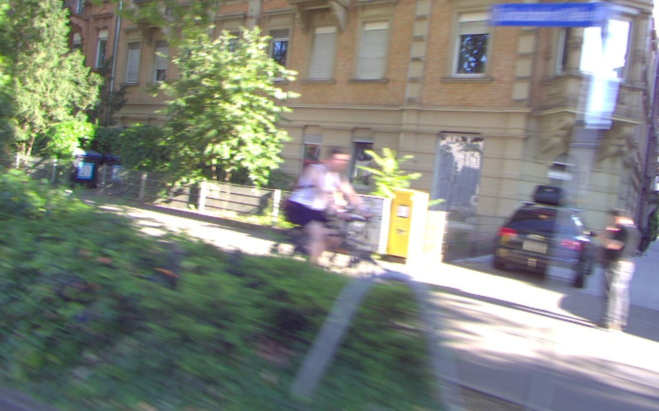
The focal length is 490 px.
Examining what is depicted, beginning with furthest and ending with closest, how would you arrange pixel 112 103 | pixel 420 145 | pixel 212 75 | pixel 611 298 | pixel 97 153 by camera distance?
pixel 112 103
pixel 97 153
pixel 420 145
pixel 212 75
pixel 611 298

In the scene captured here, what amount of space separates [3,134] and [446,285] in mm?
6544

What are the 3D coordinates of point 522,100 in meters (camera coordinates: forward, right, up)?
(13.96, 5.61, 2.93)

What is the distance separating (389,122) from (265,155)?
558 centimetres

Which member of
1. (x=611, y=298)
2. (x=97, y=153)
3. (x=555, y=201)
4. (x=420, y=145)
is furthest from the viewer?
(x=97, y=153)

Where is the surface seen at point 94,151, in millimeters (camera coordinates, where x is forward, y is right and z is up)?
(20282, -9413, 2091)

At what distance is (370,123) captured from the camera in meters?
17.2

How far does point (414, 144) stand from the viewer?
16014 mm

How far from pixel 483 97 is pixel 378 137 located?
382 centimetres

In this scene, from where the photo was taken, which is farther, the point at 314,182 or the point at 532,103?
the point at 532,103

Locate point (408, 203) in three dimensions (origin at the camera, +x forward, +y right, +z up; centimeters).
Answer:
(908, 148, 3)

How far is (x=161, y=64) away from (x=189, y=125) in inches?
499

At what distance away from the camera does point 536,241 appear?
30.4 ft

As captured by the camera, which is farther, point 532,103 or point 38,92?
point 38,92

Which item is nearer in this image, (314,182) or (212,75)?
(314,182)

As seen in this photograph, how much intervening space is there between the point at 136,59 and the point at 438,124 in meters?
17.2

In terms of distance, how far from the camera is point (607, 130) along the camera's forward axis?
1398 cm

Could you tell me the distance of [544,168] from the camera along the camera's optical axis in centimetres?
1435

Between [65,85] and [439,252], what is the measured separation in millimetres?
18576

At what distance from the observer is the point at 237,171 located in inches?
602

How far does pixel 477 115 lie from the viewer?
48.7 feet

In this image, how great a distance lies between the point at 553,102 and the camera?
13618 mm

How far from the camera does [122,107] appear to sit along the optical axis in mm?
22729
